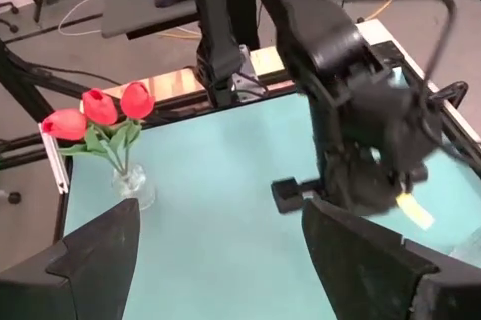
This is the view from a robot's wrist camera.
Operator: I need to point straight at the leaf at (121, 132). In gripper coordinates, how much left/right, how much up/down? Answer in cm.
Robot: The alignment correction needed for the leaf at (121, 132) in the gripper frame is 10.4 centimeters to the left and 5.6 centimeters down.
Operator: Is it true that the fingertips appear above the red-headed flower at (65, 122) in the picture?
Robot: No.
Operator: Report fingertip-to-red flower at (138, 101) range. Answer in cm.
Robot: That's about 24.9 centimeters.
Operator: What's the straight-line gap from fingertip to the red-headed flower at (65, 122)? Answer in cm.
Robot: About 27.4 centimeters from the red-headed flower at (65, 122).
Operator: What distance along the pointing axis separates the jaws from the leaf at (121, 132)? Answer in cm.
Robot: It's 28.5 centimeters.
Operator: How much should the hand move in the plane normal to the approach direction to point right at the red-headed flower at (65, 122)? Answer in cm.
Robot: Shift 14.7 centimeters to the left and 2.9 centimeters down.
